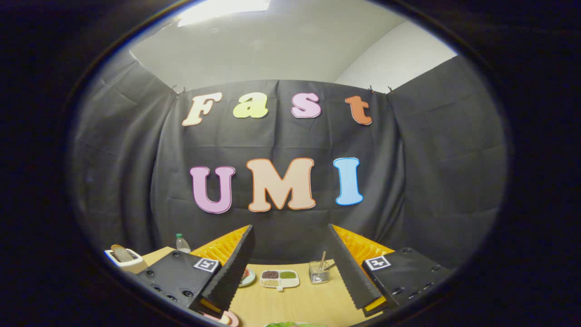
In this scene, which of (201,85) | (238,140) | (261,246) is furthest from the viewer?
(201,85)

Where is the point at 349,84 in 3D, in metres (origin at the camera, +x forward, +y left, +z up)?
(1.729, -0.812, 1.429)

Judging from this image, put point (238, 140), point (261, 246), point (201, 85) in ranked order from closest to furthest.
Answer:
point (261, 246) < point (238, 140) < point (201, 85)

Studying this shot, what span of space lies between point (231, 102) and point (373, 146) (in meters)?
1.006

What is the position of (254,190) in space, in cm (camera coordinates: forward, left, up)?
(74.1, 20.3, -12.8)

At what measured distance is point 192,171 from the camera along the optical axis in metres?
0.742

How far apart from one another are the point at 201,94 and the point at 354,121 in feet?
3.867

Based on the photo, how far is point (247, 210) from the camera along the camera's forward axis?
72.9cm

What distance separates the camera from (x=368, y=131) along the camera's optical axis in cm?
88.9

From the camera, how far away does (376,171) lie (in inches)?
32.19

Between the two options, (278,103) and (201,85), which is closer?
(278,103)

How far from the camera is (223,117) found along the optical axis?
82.6 centimetres

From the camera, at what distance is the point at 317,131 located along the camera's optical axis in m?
0.846

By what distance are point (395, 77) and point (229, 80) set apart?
94.51 inches

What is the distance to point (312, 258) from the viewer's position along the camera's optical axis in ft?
2.291

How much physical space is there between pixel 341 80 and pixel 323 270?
2.737 metres

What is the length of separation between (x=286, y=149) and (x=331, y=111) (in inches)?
16.83

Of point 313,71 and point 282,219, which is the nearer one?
point 282,219

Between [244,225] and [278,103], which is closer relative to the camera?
[244,225]

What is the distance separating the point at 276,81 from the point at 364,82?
1.210 metres

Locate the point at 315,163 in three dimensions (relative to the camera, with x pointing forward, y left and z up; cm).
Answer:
(80.6, -11.4, 3.8)

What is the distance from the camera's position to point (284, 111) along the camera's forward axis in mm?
860

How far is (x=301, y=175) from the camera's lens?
775 millimetres
